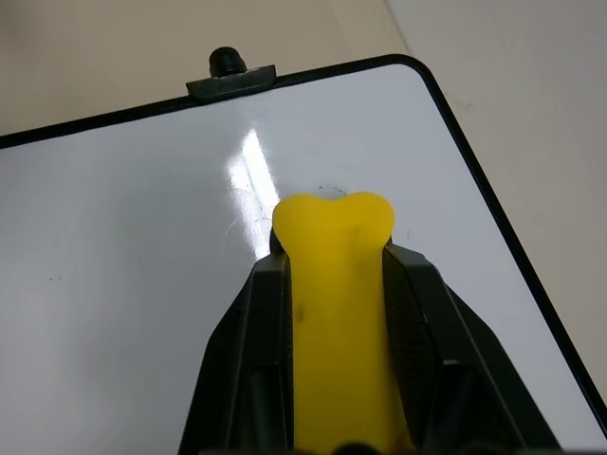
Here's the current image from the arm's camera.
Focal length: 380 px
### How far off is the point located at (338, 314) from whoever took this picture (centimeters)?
9.0 cm.

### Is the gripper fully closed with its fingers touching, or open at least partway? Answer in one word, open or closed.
Open

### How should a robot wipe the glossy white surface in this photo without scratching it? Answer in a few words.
Gently, with a soft cloth

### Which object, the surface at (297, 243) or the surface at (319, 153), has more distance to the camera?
The surface at (319, 153).

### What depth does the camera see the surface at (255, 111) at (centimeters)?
12.5 cm.

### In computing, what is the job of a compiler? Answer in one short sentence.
It translates source code into a form a computer can run, such as machine code.

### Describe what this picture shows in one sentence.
A black gripper holds a yellow object with a two-lobed end over a glossy white board with a black rim and a small black clip-like piece on its edge.

